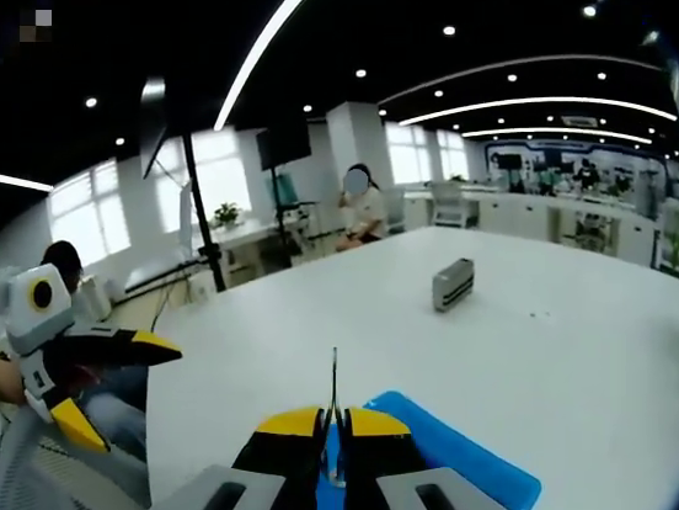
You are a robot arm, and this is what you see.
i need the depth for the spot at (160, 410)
around 0.248 m

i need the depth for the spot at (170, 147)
around 3.303 m

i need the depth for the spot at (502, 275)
around 0.530 m

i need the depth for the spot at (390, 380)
around 0.288 m

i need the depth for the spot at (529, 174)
around 4.080 m

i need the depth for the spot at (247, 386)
around 0.304 m

